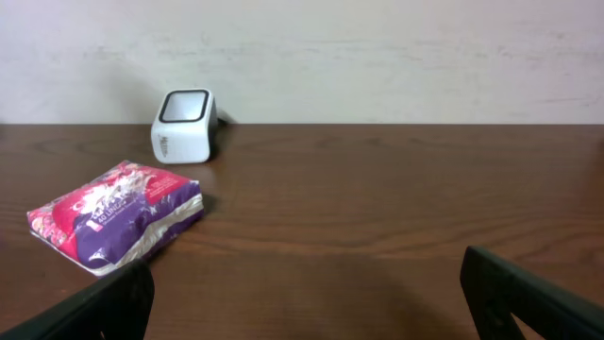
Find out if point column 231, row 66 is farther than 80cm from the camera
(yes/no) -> No
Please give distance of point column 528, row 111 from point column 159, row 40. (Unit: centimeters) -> Approximately 68.3cm
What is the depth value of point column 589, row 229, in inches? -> Approximately 13.5in
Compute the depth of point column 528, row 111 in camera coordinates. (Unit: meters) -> Approximately 0.558m
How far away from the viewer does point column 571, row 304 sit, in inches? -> Approximately 2.4in
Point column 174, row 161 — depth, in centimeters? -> Approximately 47.8cm
